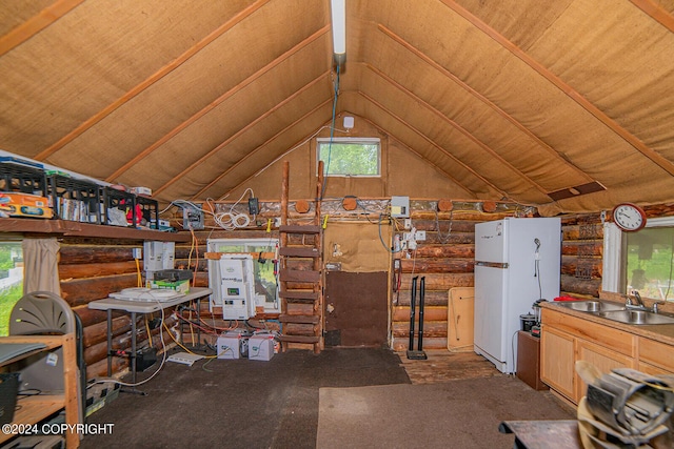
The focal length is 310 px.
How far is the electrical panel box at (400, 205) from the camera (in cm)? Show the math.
Opposite edges: (400, 196), (400, 218)
Actual size ≈ 33.9 cm
Size in pixels = 218 - 196 = 22 px
Depth = focal length × actual size / size in pixels = 310 × 33.9 / 22 = 477.7 cm
